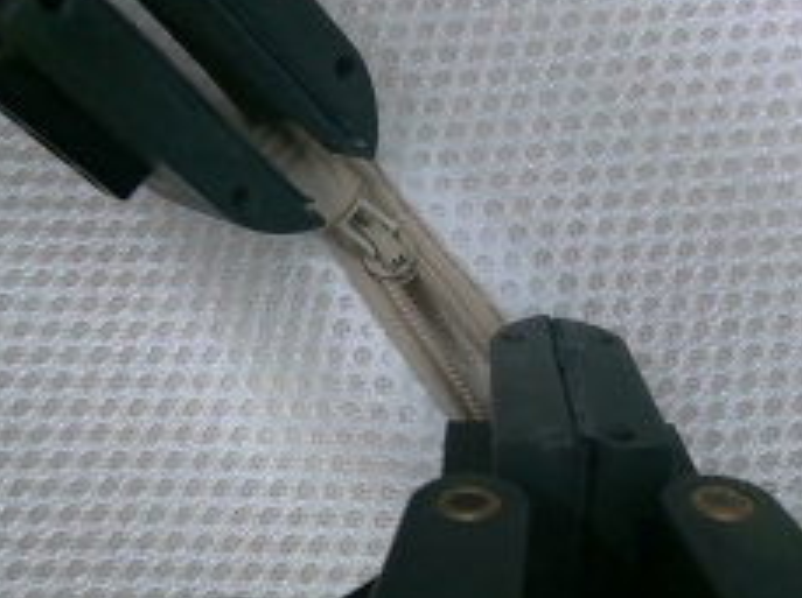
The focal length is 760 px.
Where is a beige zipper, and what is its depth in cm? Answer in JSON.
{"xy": [439, 316], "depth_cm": 11.2}
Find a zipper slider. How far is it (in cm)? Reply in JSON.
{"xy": [369, 232], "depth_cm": 11.3}
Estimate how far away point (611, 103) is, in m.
0.118
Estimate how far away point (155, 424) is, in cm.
11.4
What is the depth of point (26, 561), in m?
0.112
